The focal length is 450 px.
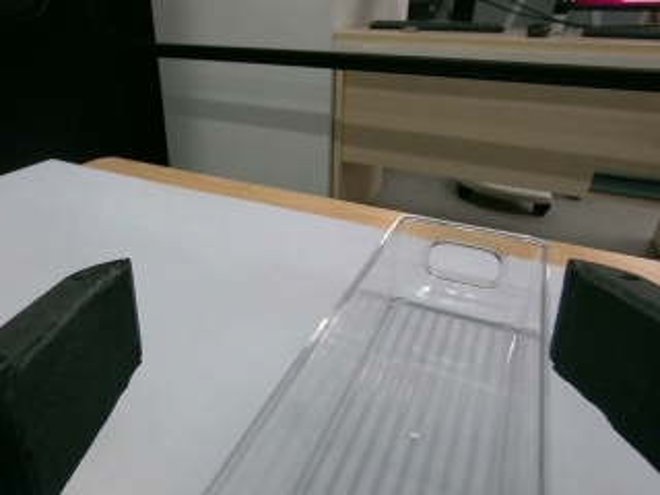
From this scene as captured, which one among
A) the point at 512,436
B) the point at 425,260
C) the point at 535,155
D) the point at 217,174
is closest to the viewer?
the point at 512,436

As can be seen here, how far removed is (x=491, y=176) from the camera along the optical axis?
1.441 meters

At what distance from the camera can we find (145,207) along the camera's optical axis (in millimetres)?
506

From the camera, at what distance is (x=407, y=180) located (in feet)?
7.630

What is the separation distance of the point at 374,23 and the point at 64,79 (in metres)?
1.043

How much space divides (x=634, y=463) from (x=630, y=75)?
93.1 centimetres

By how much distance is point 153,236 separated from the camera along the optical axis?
0.442 metres

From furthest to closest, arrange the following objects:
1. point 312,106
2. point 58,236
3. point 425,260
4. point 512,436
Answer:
1. point 312,106
2. point 58,236
3. point 425,260
4. point 512,436

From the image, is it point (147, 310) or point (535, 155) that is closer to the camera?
point (147, 310)

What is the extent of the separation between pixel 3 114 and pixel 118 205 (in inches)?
44.25

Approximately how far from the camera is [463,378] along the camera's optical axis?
0.285m

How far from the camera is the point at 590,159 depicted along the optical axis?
1304 mm

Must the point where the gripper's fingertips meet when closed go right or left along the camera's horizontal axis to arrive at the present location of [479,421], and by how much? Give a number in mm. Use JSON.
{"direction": "right", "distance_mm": 81}

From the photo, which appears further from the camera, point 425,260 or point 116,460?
point 425,260

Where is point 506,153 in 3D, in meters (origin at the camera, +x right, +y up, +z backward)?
(0.534, 0.285, -1.391)

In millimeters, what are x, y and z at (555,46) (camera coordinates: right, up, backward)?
(583, 521, -1187)

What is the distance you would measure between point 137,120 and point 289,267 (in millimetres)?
1395

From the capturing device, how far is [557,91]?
1.257m

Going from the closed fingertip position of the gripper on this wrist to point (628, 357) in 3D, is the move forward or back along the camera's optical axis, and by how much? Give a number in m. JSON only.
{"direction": "back", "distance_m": 0.035}

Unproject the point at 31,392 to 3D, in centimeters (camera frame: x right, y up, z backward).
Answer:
(-4.1, -2.0, -5.8)

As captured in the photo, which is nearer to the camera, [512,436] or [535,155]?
[512,436]

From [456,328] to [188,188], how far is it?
42.7 cm

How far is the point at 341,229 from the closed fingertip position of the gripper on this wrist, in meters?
0.355

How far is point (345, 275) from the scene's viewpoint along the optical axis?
0.389 meters

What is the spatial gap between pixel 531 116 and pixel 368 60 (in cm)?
52.8

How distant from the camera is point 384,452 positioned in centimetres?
23.5

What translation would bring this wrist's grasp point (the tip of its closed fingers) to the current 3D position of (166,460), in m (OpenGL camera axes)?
(-0.087, -0.104, -0.112)
